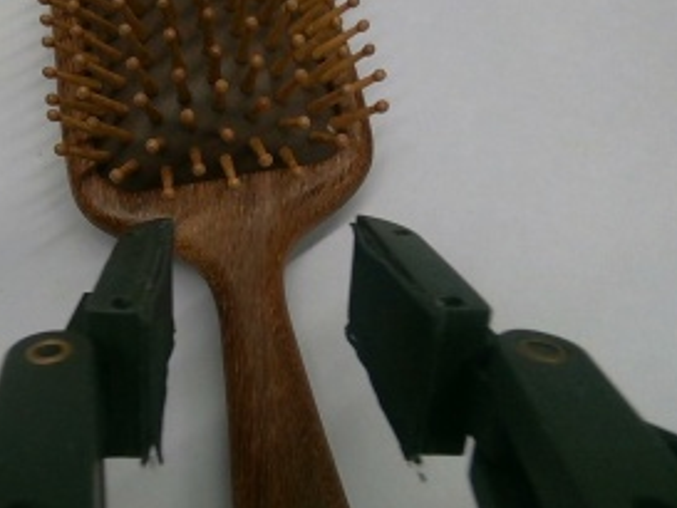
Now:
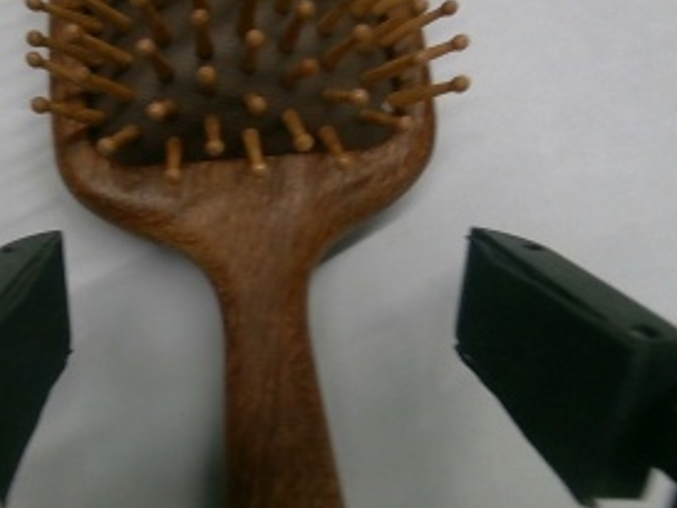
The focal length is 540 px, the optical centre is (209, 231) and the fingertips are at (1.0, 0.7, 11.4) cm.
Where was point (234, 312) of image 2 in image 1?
[226, 298]
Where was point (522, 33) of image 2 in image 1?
[436, 61]
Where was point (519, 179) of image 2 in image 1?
[447, 177]
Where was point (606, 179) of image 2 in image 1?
[517, 172]
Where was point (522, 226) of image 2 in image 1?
[449, 217]
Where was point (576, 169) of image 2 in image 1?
[492, 166]
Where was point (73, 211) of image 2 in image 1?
[87, 234]
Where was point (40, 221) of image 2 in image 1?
[62, 245]
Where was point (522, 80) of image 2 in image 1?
[441, 98]
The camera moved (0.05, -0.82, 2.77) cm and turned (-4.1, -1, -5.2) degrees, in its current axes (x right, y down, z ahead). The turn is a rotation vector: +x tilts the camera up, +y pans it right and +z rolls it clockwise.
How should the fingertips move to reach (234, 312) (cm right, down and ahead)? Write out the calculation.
Match in image 1: (226, 298)
Lens distortion: small
Corrected for the turn = (226, 298) rotated by (4.1, 1, 5.2) degrees = (231, 261)
Parallax in y = 261 − 312 = -51 px
Pixels from centre = 261 − 231 = 30 px
Depth = (focal length × move down − pixels from centre × move ahead) ÷ parallax = (540 × (-0.82) − 30 × 2.77) ÷ (-51) = (-442.8 − 83.1) ÷ (-51) = -525.9 ÷ (-51) = 10.3 cm
Right of the camera = (x − centre x) × depth ÷ focal length = (234 − 209) × 10.3 ÷ 540 = 0.5 cm
Down from the camera = (y − centre y) × depth ÷ focal length = (312 − 231) × 10.3 ÷ 540 = 1.5 cm
From the fingertips = (right, down, depth) − fingertips = (0.5, 1.5, 10.3) − (1.0, 0.7, 11.4) = (-0.5, 0.8, -1.1) cm
If I closed now, would that point be between the fingertips? yes
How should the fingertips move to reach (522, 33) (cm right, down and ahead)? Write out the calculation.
Match in image 1: (436, 61)
Lens distortion: small
Corrected for the turn = (436, 61) rotated by (4.1, 1, 5.2) degrees = (470, 39)
Parallax in x = 470 − 522 = -52 px
Pixels from centre = 470 − 209 = 261 px
Depth = (focal length × move right − pixels from centre × move ahead) ÷ parallax = (540 × 0.05 − 261 × 2.77) ÷ (-52) = (27 − 722.97) ÷ (-52) = -695.97 ÷ (-52) = 13.4 cm
Right of the camera = (x − centre x) × depth ÷ focal length = (522 − 209) × 13.4 ÷ 540 = 7.8 cm
Down from the camera = (y − centre y) × depth ÷ focal length = (33 − 231) × 13.4 ÷ 540 = -4.9 cm
From the fingertips = (right, down, depth) − fingertips = (7.8, -4.9, 13.4) − (1.0, 0.7, 11.4) = (6.8, -5.6, 2.0) cm
If I closed now, would that point be between the fingertips? no
